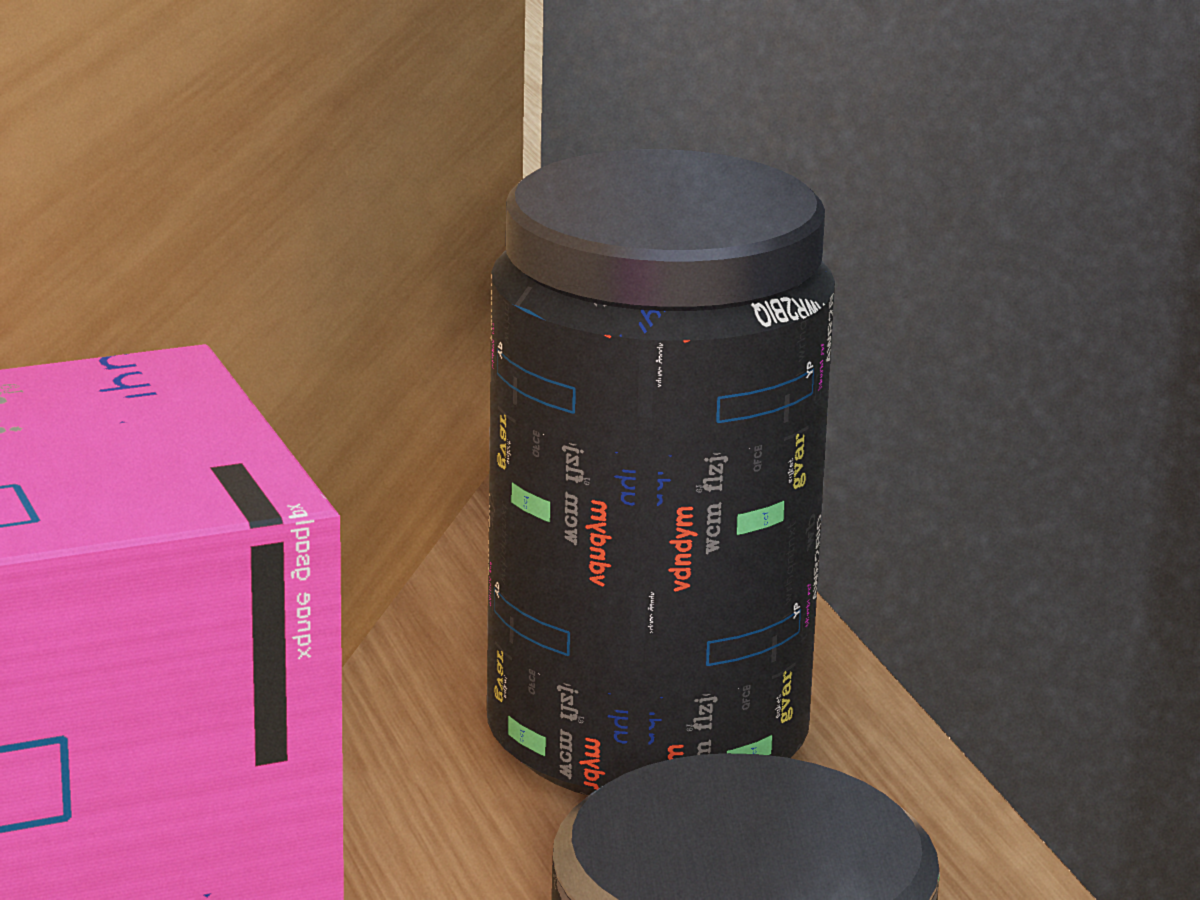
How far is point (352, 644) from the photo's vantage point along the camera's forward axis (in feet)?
2.81

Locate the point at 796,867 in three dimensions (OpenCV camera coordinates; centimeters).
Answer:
(4.3, 9.0, 69.6)

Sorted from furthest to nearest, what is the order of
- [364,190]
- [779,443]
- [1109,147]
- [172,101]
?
[1109,147]
[364,190]
[779,443]
[172,101]

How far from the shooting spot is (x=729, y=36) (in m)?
1.16

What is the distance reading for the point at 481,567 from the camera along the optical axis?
0.91 metres

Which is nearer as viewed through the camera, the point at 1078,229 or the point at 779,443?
the point at 779,443

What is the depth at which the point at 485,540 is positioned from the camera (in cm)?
92.4

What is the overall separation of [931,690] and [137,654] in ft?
2.00

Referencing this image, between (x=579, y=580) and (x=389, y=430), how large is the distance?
11.9 centimetres

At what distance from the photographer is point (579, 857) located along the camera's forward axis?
0.70 m

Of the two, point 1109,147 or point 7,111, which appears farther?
point 1109,147

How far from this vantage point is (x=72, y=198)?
2.097ft

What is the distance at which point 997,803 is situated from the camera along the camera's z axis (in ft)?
2.60

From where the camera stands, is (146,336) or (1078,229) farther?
(1078,229)

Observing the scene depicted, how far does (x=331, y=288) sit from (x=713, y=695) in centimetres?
14.0

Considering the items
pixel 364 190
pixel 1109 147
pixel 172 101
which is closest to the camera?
pixel 172 101

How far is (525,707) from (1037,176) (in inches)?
10.06

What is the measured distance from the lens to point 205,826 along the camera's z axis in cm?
49.1

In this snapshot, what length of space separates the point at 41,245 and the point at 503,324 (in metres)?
0.16

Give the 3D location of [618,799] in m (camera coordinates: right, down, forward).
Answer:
(0.004, 0.078, 0.721)

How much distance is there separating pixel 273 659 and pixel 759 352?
0.904 ft

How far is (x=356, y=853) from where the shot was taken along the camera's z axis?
76.4cm

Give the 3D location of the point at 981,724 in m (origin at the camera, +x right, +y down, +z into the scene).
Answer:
(0.121, 0.087, 1.021)
